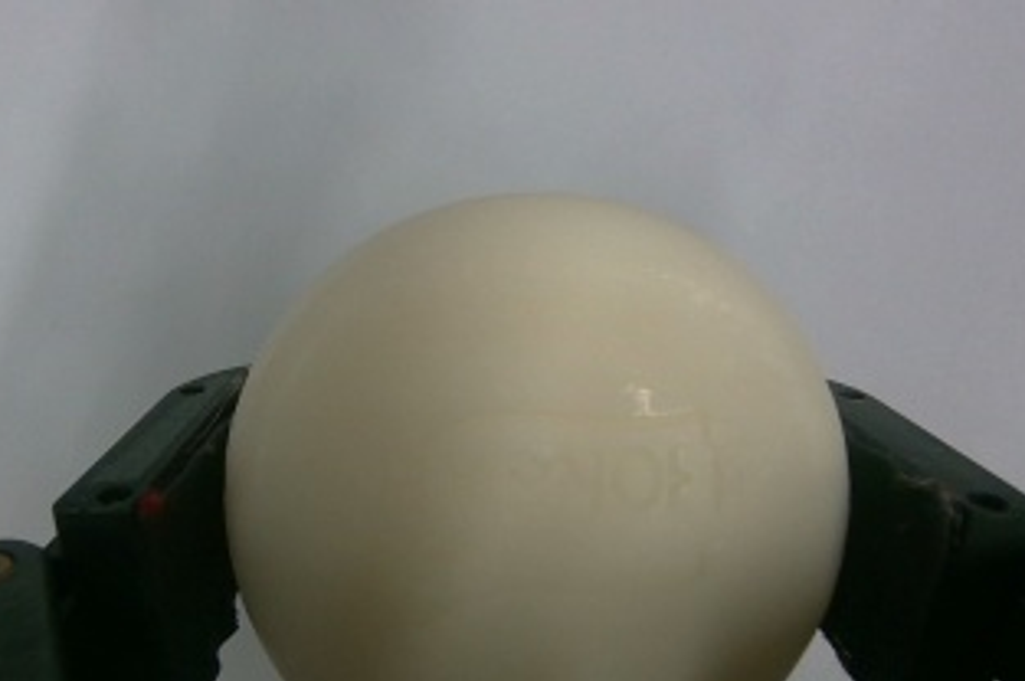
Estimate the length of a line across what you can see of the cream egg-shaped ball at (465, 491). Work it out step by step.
True span ≈ 6.8 cm
Endpoints: (227, 491), (846, 491)
Apparent span = 846 - 227 = 619 px
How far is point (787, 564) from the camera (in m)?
0.073
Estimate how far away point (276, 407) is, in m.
0.075
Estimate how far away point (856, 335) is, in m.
0.154
